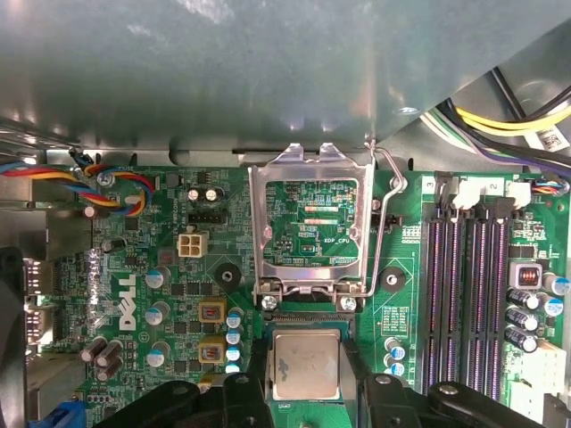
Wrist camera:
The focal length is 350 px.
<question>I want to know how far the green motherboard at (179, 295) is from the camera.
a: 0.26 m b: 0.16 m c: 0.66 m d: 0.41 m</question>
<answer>b</answer>
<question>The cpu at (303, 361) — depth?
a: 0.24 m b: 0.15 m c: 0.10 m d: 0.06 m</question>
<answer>b</answer>
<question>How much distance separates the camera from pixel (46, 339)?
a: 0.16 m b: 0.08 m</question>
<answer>a</answer>
